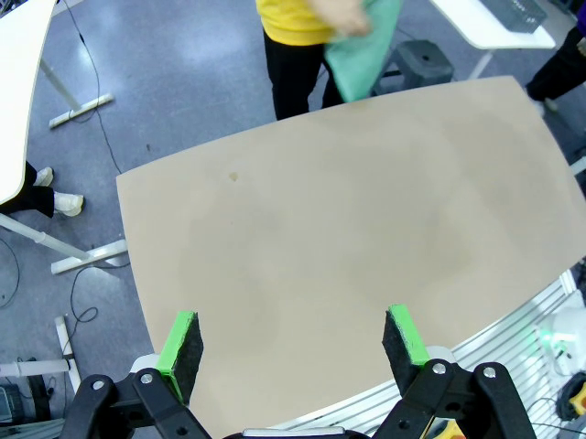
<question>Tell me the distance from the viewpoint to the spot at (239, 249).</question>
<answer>About 25.2 in.</answer>
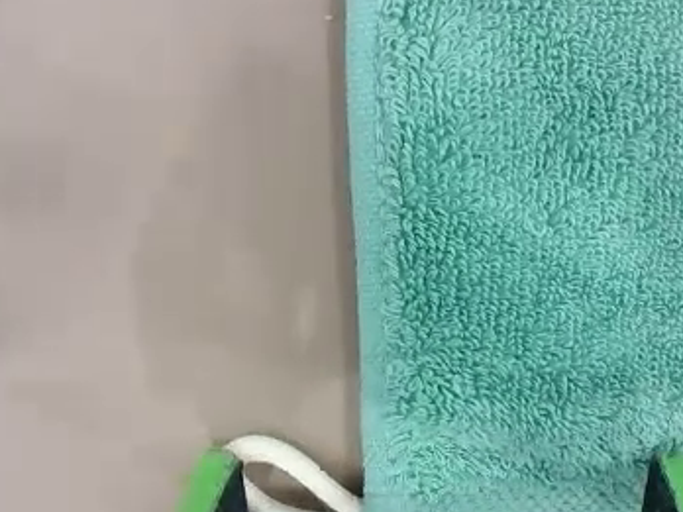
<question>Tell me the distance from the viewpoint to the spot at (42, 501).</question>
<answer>About 6.1 in.</answer>
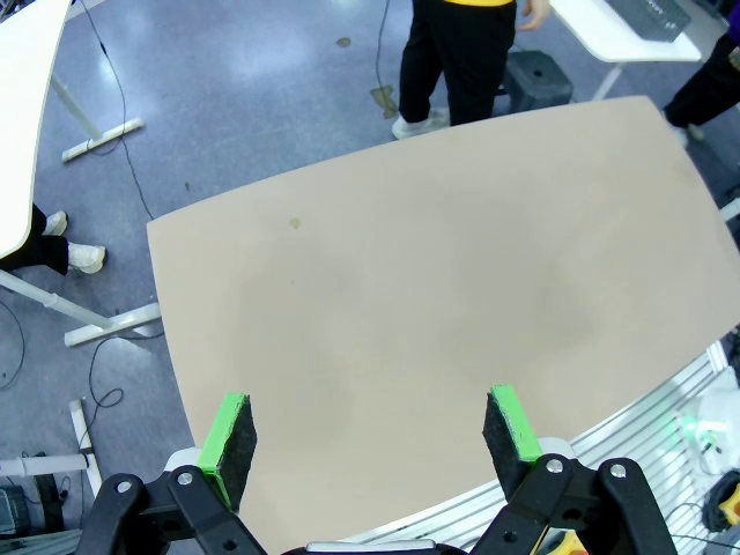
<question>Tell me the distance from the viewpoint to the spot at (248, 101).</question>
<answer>About 72.4 in.</answer>
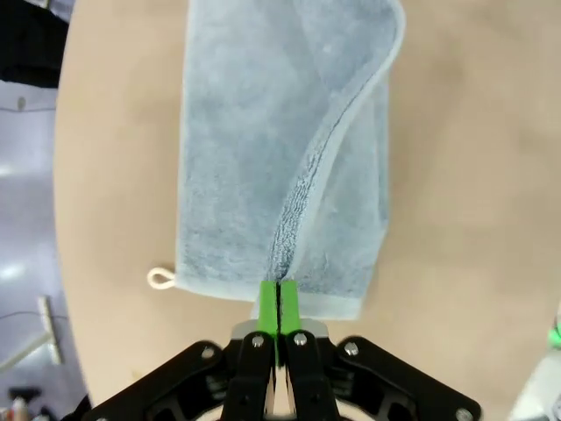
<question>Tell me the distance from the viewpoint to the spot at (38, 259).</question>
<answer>About 55.7 in.</answer>
